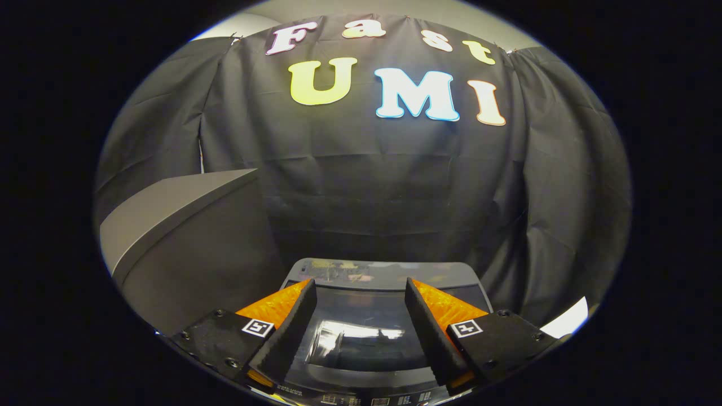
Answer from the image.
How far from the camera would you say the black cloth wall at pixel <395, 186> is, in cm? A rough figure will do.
75 cm

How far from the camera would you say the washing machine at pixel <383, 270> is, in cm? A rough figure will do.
32 cm

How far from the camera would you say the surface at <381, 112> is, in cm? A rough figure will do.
65 cm

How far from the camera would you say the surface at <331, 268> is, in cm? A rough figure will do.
32 cm

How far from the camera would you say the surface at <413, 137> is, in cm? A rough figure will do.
67 cm

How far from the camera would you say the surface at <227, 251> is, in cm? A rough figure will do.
18 cm

